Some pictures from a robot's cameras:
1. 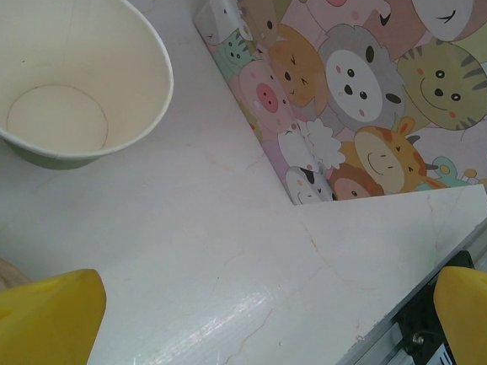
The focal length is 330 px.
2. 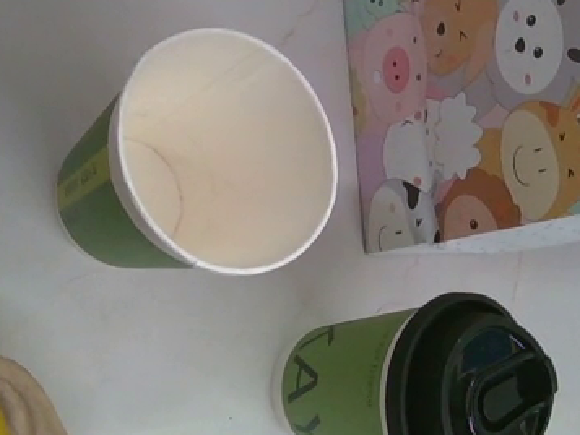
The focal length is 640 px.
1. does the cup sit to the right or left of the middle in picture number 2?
right
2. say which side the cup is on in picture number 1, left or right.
left
